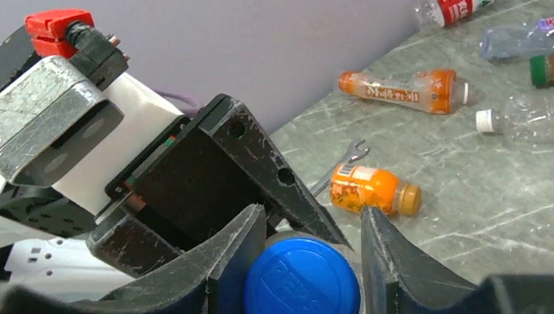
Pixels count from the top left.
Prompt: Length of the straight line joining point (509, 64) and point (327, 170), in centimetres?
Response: 32.2 cm

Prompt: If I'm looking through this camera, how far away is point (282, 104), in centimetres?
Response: 76.0 cm

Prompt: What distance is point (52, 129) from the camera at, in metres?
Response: 0.152 m

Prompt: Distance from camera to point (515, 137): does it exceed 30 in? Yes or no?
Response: No

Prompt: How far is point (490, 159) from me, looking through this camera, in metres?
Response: 0.543 m

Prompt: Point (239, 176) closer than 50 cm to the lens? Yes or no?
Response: Yes

